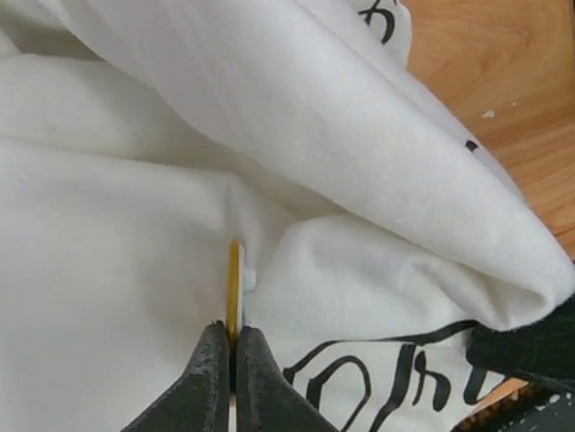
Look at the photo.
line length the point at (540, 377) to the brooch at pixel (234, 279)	7.7 cm
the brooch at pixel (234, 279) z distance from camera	15.0 cm
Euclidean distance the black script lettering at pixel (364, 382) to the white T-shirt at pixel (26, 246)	10.0 cm
